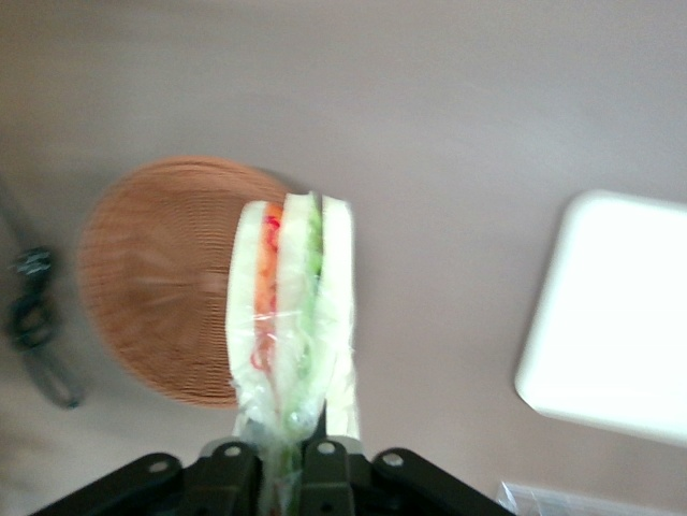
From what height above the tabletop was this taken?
47.9 centimeters
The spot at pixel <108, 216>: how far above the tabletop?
4.1 centimeters
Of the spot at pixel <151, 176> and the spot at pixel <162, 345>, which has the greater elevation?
the spot at pixel <151, 176>
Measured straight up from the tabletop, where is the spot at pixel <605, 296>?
0.0 centimeters
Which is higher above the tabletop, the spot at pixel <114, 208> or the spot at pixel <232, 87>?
the spot at pixel <114, 208>
